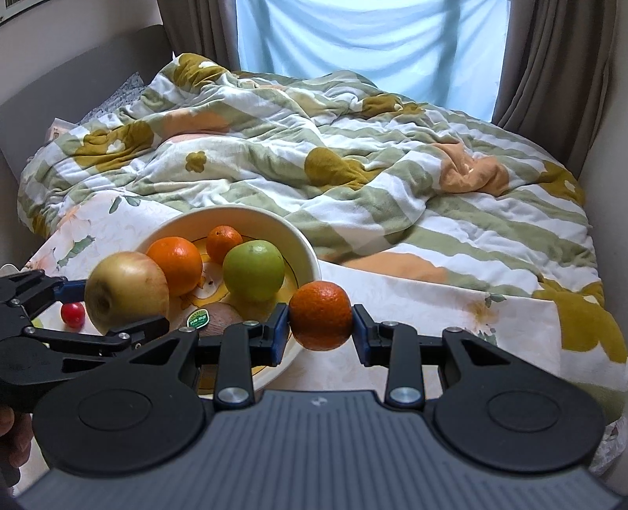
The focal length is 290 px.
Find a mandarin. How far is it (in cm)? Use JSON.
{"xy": [321, 316], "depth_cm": 11.6}
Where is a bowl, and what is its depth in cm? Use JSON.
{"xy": [306, 251], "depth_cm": 23.8}
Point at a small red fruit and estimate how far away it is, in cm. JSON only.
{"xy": [73, 314], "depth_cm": 20.9}
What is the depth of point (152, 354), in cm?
7.5
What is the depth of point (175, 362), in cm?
6.7
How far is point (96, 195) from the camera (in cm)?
36.7
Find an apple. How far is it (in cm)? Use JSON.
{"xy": [126, 290], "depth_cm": 16.2}
